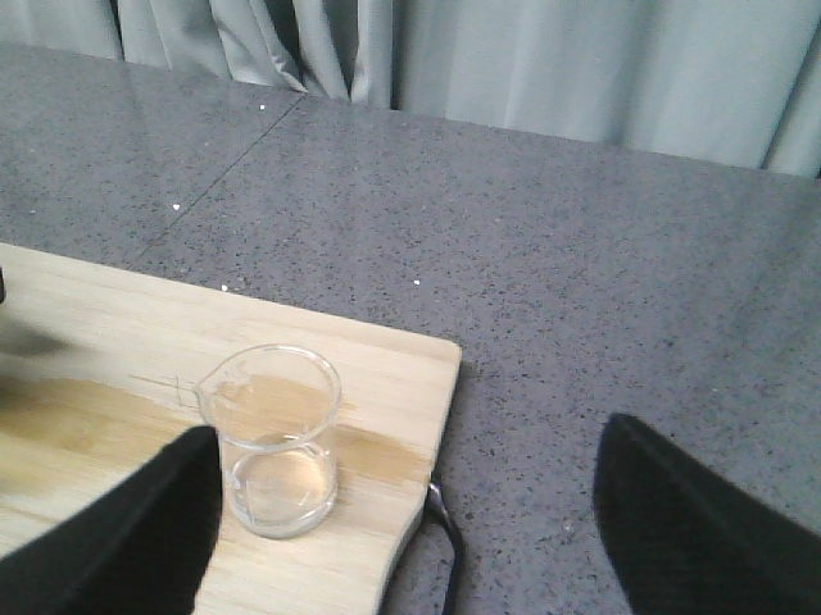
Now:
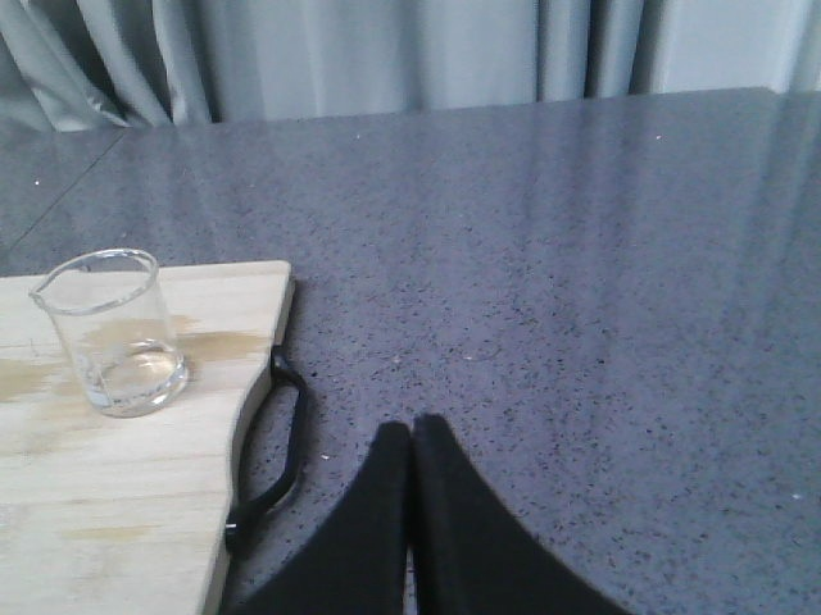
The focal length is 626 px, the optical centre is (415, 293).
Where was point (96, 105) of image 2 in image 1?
[279, 64]
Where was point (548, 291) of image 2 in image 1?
[764, 475]
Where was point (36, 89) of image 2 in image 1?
[223, 30]
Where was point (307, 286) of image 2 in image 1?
[471, 374]
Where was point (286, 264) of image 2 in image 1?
[456, 347]
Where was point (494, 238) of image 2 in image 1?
[699, 367]
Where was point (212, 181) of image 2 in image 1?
[382, 189]
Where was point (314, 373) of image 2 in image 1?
[469, 514]
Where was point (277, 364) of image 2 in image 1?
[432, 497]
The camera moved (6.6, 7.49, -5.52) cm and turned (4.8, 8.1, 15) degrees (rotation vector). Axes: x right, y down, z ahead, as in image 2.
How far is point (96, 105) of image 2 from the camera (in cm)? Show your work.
Same point in image 1: (279, 64)
Lens distortion: small
Corrected for the turn = (279, 64) rotated by (-4.8, -8.1, -15) degrees = (138, 167)
Disparity in y = 167 - 105 = 62 px
Pixels from centre = 167 - 293 = -126 px
Depth = (focal length * move down - pixels from centre * move ahead) / disparity = (626 * 7.49 - (-126) * (-5.52)) / 62 = (4688.74 - 695.52) / 62 = 3993.22 / 62 = 64.4 cm
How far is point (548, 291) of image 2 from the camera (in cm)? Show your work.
Same point in image 1: (764, 475)
Lens distortion: small
Corrected for the turn = (764, 475) rotated by (-4.8, -8.1, -15) degrees = (702, 436)
Disparity in x = 702 - 548 = 154 px
Pixels from centre = 702 - 415 = 287 px
Depth = (focal length * move right - pixels from centre * move ahead) / disparity = (626 * 6.6 - 287 * (-5.52)) / 154 = (4131.6 - (-1584.24)) / 154 = 5715.84 / 154 = 37.1 cm
